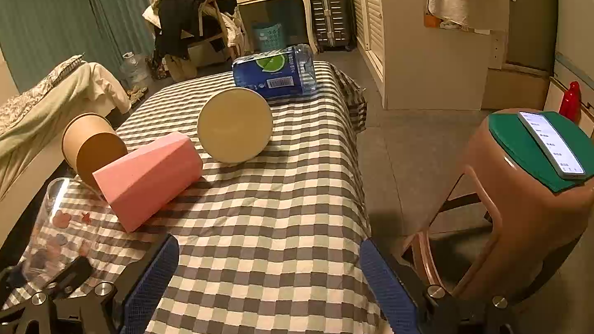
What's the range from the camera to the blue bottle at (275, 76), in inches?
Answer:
Estimated at 12.4 in.
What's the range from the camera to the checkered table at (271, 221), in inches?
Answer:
Estimated at 7.2 in.
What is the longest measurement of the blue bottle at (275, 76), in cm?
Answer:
Approximately 10.9 cm.
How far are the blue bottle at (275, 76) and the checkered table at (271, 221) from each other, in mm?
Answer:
Roughly 204 mm.
